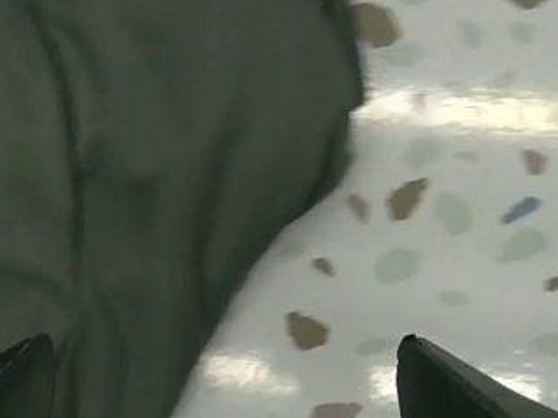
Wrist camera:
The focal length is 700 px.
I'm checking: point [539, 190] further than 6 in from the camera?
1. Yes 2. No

1.

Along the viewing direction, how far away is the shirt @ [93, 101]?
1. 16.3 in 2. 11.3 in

2.

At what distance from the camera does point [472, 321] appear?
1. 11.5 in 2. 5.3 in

1.

